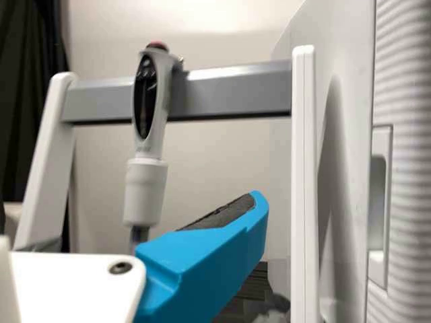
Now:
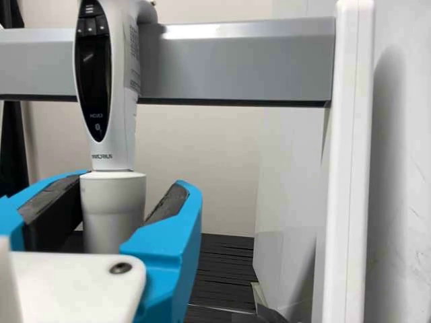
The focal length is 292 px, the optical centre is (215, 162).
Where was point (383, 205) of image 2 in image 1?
[338, 181]
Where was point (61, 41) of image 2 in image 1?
[122, 85]
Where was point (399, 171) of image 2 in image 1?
[343, 154]
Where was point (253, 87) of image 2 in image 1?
[243, 105]
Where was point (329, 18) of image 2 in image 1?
[288, 60]
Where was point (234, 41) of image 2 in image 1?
[230, 78]
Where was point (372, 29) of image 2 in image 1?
[313, 65]
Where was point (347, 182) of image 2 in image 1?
[303, 158]
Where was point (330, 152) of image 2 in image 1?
[292, 141]
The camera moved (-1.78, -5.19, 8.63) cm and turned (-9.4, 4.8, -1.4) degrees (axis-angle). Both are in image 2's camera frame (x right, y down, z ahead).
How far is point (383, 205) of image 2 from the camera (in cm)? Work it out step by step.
Match in image 1: (338, 181)
Lens distortion: small
Without the rotation = (338, 181) rotated by (9.4, -4.8, 1.4) degrees = (310, 136)
Disparity in x = 310 - 383 = -73 px
Pixels from centre = 310 - 215 = 95 px
Depth = (focal length * move right - pixels from centre * move ahead) / disparity = (292 * (-1.78) - 95 * 8.63) / (-73) = (-519.76 - 819.85) / (-73) = -1339.61 / (-73) = 18.4 cm
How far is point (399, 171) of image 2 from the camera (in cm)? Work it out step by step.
Match in image 1: (343, 154)
Lens distortion: small
Without the rotation = (343, 154) rotated by (9.4, -4.8, 1.4) degrees = (317, 109)
Disparity in x = 317 - 399 = -82 px
Pixels from centre = 317 - 215 = 102 px
Depth = (focal length * move right - pixels from centre * move ahead) / disparity = (292 * (-1.78) - 102 * 8.63) / (-82) = (-519.76 - 880.26) / (-82) = -1400.02 / (-82) = 17.1 cm
